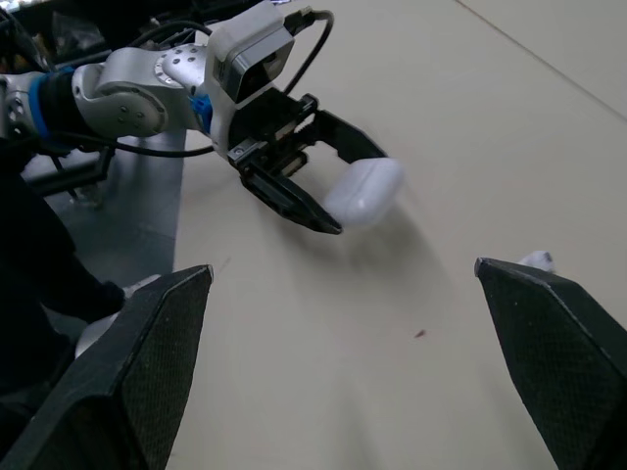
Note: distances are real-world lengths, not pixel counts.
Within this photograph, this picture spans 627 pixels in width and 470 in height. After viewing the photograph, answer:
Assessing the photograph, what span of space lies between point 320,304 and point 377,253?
0.055 meters

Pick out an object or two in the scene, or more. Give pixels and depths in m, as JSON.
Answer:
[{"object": "case", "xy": [365, 189], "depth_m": 0.236}]

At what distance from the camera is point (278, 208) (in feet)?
0.857

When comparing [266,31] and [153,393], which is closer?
[153,393]

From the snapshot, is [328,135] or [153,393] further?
[328,135]

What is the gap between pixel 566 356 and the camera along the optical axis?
67 mm

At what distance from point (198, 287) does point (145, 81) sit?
0.869 ft

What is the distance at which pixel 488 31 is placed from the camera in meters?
0.438

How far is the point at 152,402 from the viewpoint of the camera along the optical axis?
0.065 metres

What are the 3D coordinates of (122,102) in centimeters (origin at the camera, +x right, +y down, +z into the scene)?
(-15.5, -11.0, 30.5)

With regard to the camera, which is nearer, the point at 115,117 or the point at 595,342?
the point at 595,342

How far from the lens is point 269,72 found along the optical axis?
24.4 cm

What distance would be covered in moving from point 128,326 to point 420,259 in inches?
8.70

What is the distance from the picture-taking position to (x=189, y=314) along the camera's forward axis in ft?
0.279

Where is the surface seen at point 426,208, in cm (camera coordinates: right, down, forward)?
(8.5, -2.3, 28.8)

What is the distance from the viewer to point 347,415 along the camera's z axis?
208mm

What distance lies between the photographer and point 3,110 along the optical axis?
0.311m

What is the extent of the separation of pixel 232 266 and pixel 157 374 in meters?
0.232
